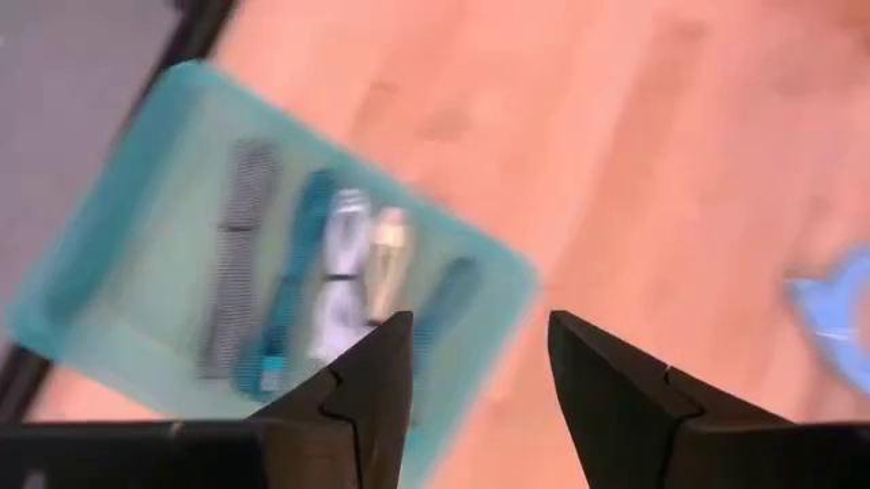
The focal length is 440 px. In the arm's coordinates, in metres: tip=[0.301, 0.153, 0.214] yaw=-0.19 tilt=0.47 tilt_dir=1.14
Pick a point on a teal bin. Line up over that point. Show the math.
Teal bin: at (110, 310)
Spot straight below the gripper: (418, 305)
Offset right in the image: about -0.216 m
Offset up in the image: about -0.003 m
Image right, in the arm's axes = (cos(yaw), sin(yaw)) = (cos(-0.19), sin(-0.19)) = (0.982, -0.189)
Image up, in the arm's axes = (-sin(yaw), cos(yaw)) = (0.189, 0.982)
Move = offset right * image right + offset up * image up = -0.216 * (0.982, -0.189) + (-0.003) * (0.189, 0.982) = (-0.213, 0.038) m
Goal = tip + move = (0.301, 0.153) + (-0.213, 0.038) = (0.088, 0.191) m
Distance to move = sqrt((-0.213)^2 + 0.038^2) = 0.216 m
Already lined up (within 0.02 m)? 0.216 >= 0.02, so no
